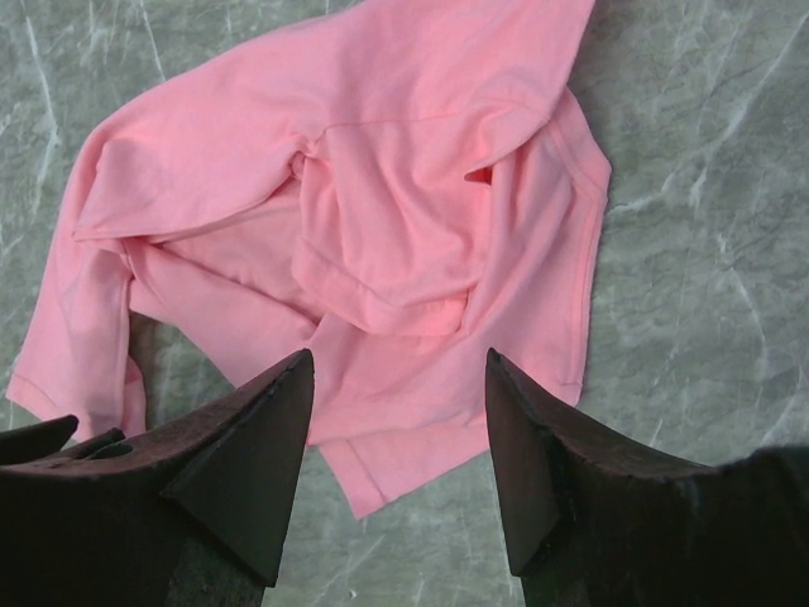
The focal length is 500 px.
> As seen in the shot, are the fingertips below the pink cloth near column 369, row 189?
yes
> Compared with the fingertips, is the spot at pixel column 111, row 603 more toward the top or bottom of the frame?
bottom
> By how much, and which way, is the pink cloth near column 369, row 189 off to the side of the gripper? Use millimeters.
left: 25 millimeters
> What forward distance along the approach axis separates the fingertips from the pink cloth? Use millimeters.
180 millimeters
